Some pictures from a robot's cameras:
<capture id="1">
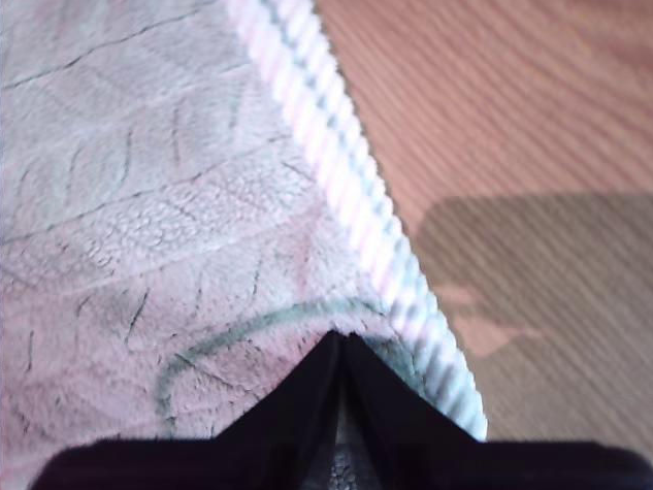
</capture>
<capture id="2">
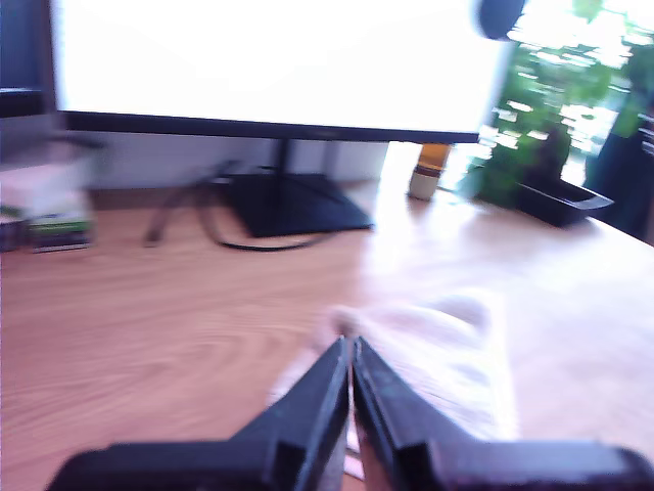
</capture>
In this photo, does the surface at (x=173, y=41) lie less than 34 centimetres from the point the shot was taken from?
No
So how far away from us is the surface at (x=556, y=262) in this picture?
62.4 centimetres
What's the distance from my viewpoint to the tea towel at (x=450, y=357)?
37.8 centimetres
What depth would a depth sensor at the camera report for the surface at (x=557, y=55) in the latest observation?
69.2 centimetres
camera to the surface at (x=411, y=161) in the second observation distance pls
73.3 centimetres
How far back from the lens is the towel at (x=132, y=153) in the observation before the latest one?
13.8 centimetres
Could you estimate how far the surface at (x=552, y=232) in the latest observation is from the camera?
71.8 centimetres
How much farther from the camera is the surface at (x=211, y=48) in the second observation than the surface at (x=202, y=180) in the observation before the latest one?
31.5 centimetres
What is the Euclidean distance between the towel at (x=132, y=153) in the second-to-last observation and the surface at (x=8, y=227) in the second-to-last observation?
4.5 centimetres
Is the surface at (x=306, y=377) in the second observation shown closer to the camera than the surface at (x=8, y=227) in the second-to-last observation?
Yes
